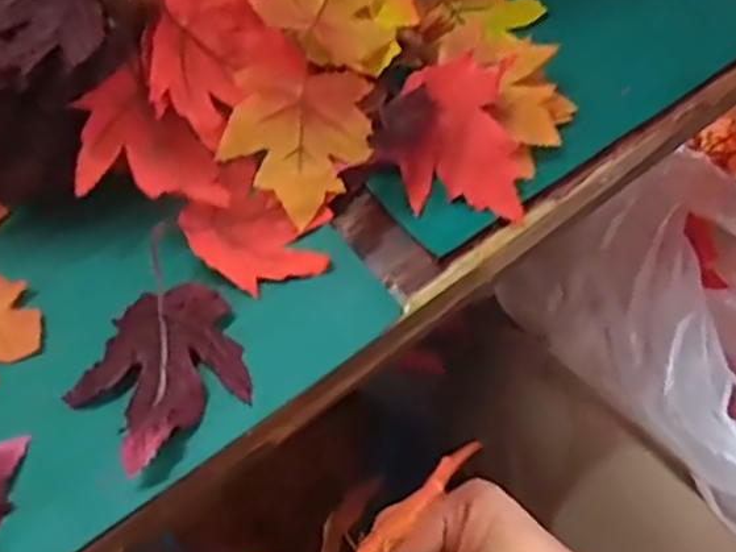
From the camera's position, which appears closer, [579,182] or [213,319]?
[213,319]

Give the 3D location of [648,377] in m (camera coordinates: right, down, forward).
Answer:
(0.198, 0.072, 0.536)

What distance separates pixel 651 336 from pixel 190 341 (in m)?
0.35

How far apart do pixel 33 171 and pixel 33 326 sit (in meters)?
0.08

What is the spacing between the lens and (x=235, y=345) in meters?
0.38

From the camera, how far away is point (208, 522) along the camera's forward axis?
809 millimetres

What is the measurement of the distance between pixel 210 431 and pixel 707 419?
1.042ft

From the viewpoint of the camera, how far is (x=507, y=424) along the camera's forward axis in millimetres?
565

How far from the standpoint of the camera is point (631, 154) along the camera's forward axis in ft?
1.40

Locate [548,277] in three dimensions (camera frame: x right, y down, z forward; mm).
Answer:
(163, 1, 688)

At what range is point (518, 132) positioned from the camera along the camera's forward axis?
16.39 inches

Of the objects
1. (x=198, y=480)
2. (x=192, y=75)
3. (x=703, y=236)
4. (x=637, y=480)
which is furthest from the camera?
(x=703, y=236)

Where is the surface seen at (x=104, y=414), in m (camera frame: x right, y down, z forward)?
(-0.127, 0.067, 0.367)

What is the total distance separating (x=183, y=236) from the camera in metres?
0.39

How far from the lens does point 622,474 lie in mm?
517

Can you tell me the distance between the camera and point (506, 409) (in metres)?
0.57

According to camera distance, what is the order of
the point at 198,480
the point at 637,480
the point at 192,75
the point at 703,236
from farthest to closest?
the point at 703,236 > the point at 637,480 > the point at 192,75 > the point at 198,480

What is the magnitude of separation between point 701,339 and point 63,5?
44.4cm

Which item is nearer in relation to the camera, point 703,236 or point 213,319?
point 213,319

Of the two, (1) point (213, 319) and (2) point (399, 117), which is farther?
(2) point (399, 117)

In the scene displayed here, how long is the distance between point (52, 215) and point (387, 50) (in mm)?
214

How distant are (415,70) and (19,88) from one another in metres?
0.21

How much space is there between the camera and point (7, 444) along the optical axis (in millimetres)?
355
